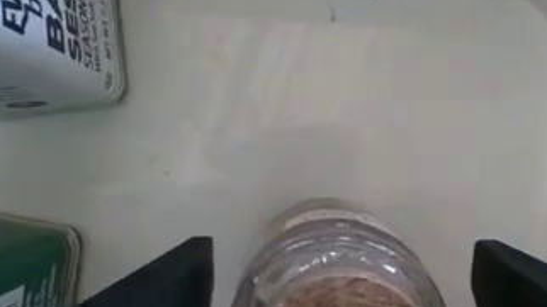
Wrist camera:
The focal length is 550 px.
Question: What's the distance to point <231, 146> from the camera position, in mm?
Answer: 150 mm

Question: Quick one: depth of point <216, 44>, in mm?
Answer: 149 mm

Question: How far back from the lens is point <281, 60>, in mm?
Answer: 149 mm

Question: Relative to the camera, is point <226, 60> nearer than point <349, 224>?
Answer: No

